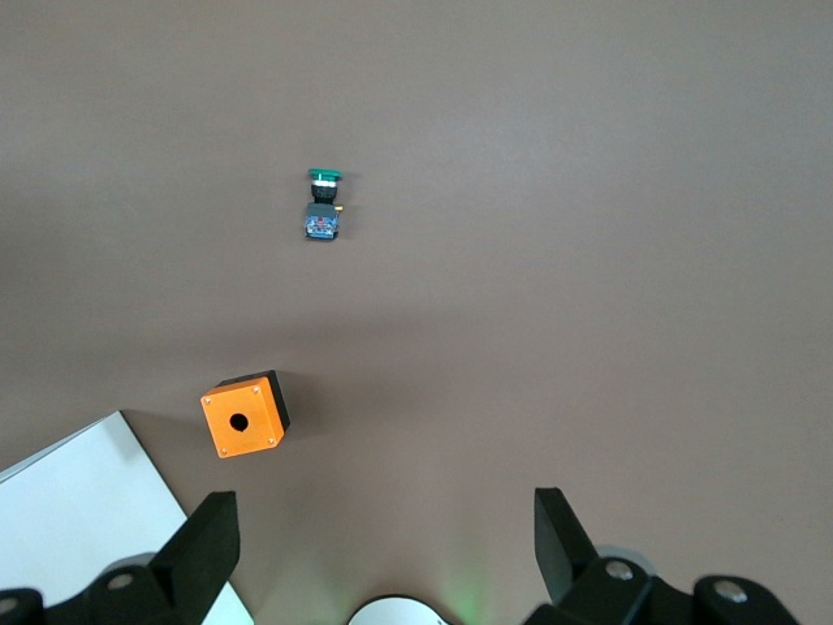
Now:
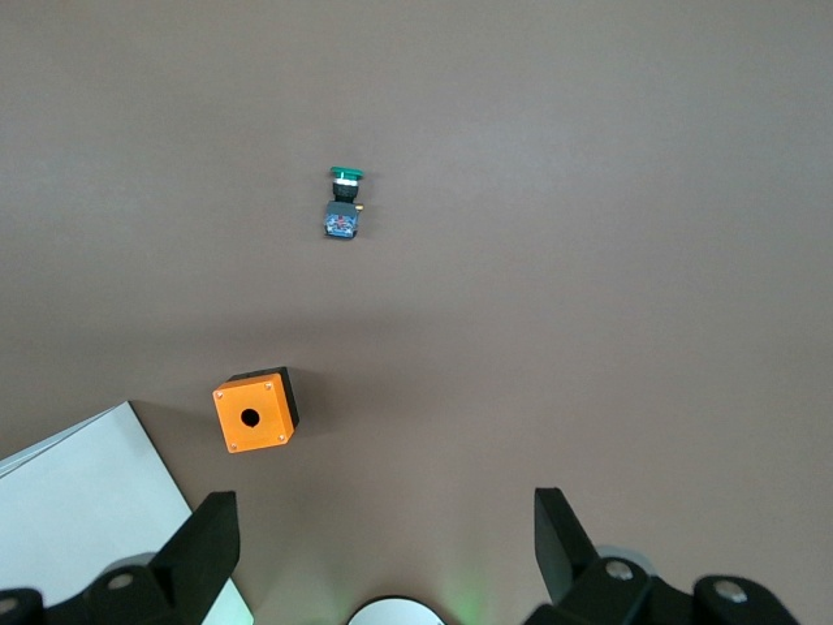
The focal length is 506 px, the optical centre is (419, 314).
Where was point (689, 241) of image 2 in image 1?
[672, 228]
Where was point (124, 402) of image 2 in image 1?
[115, 412]
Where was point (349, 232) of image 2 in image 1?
[330, 233]
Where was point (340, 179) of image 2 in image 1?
[318, 180]
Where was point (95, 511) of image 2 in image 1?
[87, 520]
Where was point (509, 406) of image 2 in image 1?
[499, 401]
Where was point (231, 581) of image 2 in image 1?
[229, 584]
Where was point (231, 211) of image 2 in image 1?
[212, 217]
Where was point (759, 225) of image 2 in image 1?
[742, 209]
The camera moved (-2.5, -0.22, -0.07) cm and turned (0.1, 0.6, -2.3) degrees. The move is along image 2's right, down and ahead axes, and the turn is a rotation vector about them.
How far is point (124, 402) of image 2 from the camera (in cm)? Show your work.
Same point in image 1: (115, 412)
Lens distortion: small
Without the rotation = (115, 412) rotated by (-0.1, -0.6, 2.3) degrees = (104, 401)
Disparity in x = 104 - 124 = -20 px
Pixels from centre = 104 - 419 = -315 px
Depth = (focal length * move right - pixels from centre * move ahead) / disparity = (506 * (-2.5) - (-315) * (-0.07)) / (-20) = (-1265 - 22.05) / (-20) = -1287.05 / (-20) = 64.4 cm
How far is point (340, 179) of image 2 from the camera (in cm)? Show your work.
Same point in image 1: (318, 180)
Lens distortion: small
Without the rotation = (318, 180) rotated by (-0.1, -0.6, 2.3) degrees = (318, 177)
Disparity in x = 318 - 340 = -22 px
Pixels from centre = 318 - 419 = -101 px
Depth = (focal length * move right - pixels from centre * move ahead) / disparity = (506 * (-2.5) - (-101) * (-0.07)) / (-22) = (-1265 - 7.07) / (-22) = -1272.07 / (-22) = 57.8 cm
